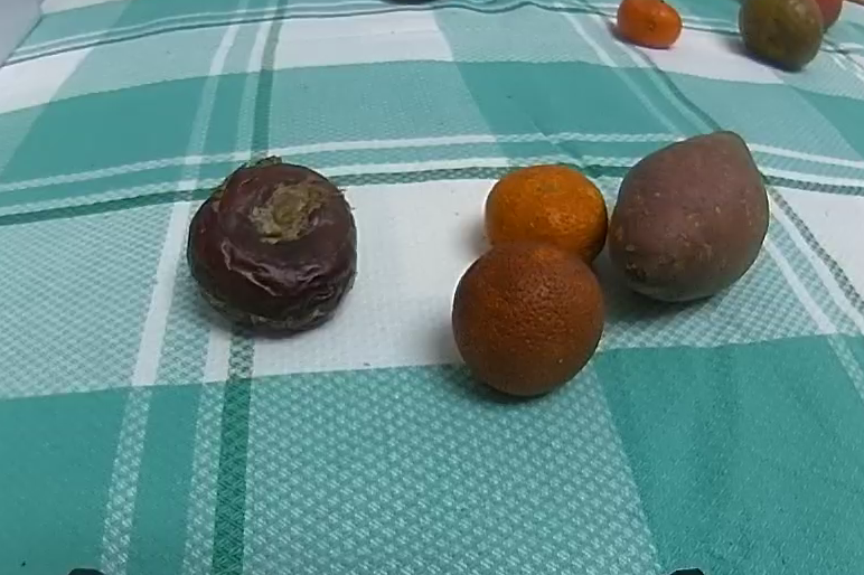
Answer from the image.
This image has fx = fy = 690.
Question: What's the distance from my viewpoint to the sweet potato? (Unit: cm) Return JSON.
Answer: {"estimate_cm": 13.9}

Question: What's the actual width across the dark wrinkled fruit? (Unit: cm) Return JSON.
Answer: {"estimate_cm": 4.0}

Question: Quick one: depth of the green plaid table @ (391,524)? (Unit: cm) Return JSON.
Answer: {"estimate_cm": 12.5}

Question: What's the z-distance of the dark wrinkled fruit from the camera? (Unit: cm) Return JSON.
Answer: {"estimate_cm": 14.9}

